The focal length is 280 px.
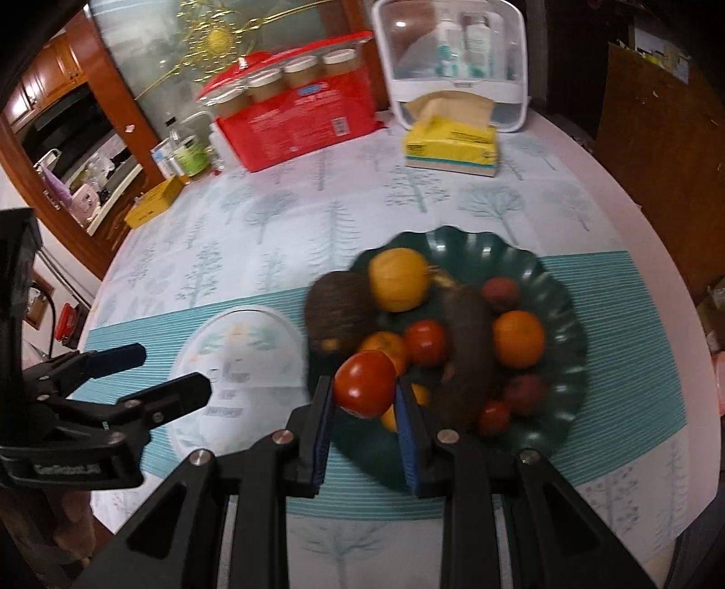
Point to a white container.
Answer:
(453, 59)

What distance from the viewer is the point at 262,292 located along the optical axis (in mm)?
309

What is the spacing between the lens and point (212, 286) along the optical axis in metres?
0.337

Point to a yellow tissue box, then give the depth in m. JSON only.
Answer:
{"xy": [451, 145], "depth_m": 0.313}

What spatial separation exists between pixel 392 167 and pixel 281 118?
226mm

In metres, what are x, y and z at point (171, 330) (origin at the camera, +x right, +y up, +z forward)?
(-0.267, -0.027, 0.316)

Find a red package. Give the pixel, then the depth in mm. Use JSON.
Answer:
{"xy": [299, 123], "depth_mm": 406}

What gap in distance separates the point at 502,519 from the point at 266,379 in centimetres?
24.4

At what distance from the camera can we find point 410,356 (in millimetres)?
207

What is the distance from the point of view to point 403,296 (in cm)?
21.8

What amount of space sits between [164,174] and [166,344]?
592 millimetres

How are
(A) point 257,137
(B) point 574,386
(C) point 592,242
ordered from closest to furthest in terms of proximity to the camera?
(B) point 574,386 → (C) point 592,242 → (A) point 257,137

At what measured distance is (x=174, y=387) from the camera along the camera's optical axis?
9.9cm

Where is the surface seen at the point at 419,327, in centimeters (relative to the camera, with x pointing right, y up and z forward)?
(4.3, -1.2, 20.7)

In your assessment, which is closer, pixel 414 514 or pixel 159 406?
pixel 159 406

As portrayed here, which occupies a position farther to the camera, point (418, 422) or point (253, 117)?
point (253, 117)

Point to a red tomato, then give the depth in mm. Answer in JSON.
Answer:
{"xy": [365, 383], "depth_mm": 108}

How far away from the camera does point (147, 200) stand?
526 millimetres

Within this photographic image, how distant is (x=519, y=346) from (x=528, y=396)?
37mm

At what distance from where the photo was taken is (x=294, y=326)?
27.5 cm

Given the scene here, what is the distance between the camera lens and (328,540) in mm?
165

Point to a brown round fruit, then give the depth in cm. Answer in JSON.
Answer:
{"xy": [338, 313], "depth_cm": 19.1}

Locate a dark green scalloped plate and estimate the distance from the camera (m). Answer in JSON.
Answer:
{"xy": [562, 317], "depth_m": 0.193}
